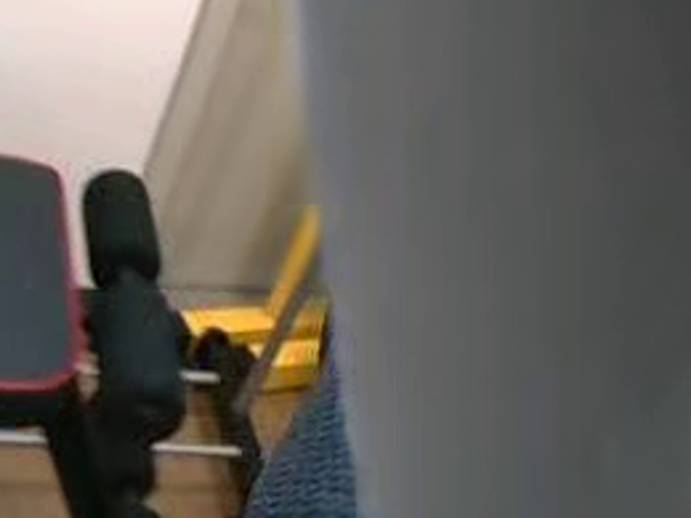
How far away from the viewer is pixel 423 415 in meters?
0.078

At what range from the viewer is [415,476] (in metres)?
0.081

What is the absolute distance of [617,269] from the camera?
6.4 centimetres

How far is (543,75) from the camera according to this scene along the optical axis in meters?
0.061

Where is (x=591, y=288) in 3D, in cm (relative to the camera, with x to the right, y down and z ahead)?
(1.5, 0.2, 6.5)

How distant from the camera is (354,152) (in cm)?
7.3

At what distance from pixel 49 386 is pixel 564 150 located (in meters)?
0.768

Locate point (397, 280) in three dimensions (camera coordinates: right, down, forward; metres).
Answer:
(0.004, 0.001, 0.075)

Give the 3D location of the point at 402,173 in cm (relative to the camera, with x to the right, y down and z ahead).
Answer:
(0.4, -0.6, 7.0)

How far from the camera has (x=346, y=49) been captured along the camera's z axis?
70 mm

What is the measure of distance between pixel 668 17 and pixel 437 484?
0.039m

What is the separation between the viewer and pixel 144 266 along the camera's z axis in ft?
3.011

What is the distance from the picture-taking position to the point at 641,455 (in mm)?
69

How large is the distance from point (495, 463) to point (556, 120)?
0.084ft

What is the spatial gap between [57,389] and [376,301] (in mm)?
749

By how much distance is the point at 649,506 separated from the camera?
0.070 m
